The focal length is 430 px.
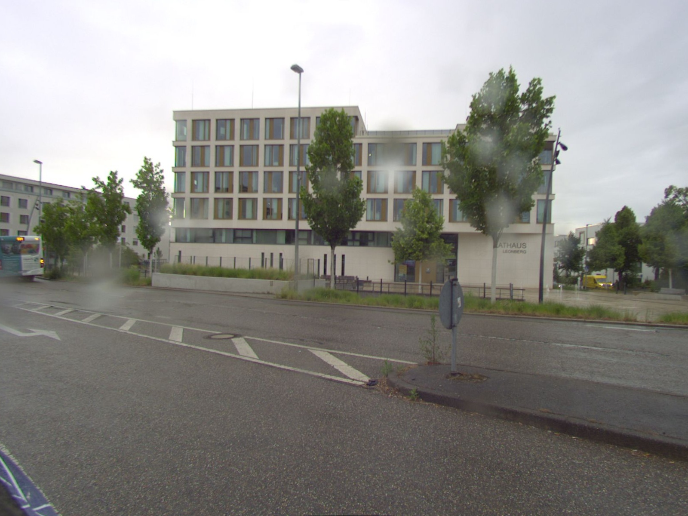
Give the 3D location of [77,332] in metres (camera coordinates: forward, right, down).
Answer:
(9.51, -5.87, 1.59)

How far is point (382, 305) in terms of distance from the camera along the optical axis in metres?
14.8

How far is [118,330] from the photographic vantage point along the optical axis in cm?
971

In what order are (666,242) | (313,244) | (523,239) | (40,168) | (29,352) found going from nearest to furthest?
(29,352)
(666,242)
(40,168)
(523,239)
(313,244)

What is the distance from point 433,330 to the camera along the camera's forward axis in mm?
9718

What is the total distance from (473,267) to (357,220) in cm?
3640

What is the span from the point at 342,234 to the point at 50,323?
1071 cm

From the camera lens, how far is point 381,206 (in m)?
51.4

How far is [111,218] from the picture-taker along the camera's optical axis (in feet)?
95.5

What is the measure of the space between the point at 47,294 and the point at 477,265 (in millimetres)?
42910

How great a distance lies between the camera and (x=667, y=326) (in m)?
10.5

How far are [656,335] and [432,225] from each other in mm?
19858

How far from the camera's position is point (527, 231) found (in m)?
48.6

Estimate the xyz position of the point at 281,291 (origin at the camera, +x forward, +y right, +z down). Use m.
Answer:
(17.93, -2.58, 1.38)

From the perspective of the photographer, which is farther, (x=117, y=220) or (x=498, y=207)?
(x=117, y=220)

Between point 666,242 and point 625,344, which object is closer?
point 625,344

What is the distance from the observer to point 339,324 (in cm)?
1081

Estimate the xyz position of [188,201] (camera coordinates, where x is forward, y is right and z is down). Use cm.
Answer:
(5507, -1982, -703)

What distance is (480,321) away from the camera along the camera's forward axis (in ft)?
37.4

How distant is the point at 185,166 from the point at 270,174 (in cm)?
1125

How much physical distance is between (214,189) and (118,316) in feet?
147

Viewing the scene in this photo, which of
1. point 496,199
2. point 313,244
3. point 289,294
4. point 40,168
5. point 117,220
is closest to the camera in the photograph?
point 496,199

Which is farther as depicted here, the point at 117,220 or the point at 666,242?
the point at 666,242
